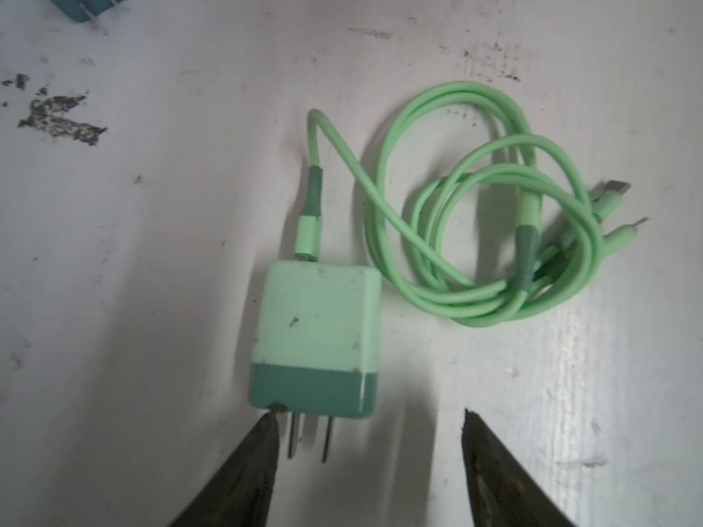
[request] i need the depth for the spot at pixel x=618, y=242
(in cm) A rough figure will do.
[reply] 10cm
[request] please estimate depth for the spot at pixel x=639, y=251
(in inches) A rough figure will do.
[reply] 4in
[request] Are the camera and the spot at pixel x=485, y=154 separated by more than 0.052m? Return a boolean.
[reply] True
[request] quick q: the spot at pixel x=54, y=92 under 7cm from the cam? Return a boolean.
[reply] False
